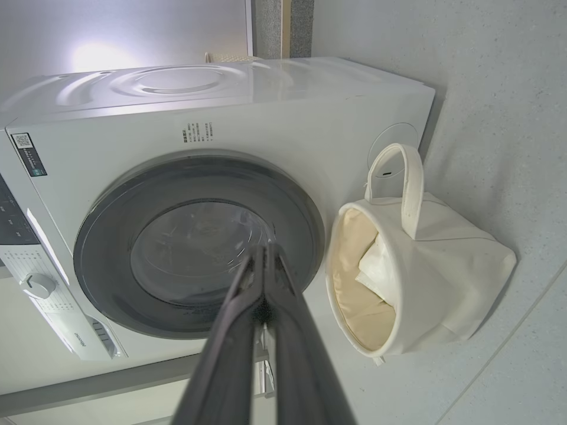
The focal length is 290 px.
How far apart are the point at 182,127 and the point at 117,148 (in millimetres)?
96

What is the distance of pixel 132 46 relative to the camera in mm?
1019

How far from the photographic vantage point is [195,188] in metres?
0.453

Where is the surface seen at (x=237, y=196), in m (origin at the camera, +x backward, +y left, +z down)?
(-0.484, 0.078, -0.027)

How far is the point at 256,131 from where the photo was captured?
1.469ft

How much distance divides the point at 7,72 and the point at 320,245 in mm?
1233

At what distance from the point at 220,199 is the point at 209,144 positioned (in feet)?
0.300

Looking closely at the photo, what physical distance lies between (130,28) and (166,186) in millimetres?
912

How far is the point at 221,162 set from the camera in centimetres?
43.6

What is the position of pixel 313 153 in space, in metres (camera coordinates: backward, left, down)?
(-0.484, -0.048, -0.098)

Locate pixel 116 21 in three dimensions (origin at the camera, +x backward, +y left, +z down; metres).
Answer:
(-0.966, 0.589, -0.676)

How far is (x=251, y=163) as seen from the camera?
0.447 m

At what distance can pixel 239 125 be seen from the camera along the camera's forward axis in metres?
0.441

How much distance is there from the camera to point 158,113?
0.391 m

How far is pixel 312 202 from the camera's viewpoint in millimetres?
510

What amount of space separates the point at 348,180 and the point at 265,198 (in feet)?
0.520

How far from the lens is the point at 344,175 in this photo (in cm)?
52.3
